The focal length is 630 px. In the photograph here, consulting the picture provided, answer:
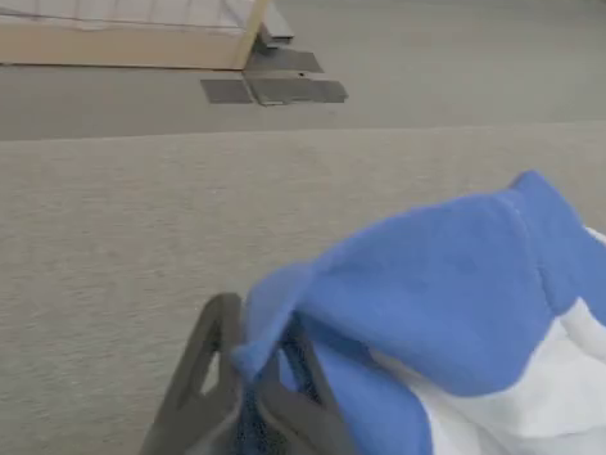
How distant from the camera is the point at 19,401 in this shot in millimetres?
223

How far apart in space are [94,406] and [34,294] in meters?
0.056

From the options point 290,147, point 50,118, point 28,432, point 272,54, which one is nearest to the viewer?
point 28,432

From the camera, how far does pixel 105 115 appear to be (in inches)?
33.15

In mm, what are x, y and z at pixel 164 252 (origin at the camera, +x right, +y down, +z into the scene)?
(-65, 11, 293)

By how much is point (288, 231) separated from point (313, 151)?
7.6 centimetres

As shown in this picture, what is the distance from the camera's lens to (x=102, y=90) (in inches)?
34.50

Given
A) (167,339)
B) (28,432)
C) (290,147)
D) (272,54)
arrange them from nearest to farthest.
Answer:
(28,432)
(167,339)
(290,147)
(272,54)

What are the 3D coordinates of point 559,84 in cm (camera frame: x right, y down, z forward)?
(53.4, -30.0, 142.5)

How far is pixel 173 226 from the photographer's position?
30.6cm

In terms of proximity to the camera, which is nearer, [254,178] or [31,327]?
[31,327]

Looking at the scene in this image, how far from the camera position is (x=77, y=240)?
0.920 feet

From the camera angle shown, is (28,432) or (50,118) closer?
(28,432)

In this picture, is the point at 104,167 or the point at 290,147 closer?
the point at 104,167

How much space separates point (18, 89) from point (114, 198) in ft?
1.980

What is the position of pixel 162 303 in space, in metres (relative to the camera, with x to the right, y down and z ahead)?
(-0.062, 0.034, 0.274)

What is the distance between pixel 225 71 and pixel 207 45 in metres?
0.077

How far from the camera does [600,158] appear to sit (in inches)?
20.17

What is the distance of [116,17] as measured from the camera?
82.3 centimetres

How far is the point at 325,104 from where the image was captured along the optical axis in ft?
3.432

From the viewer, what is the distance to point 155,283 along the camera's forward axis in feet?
0.919

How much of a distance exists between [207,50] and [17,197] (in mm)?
697

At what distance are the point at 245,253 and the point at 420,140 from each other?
183 mm
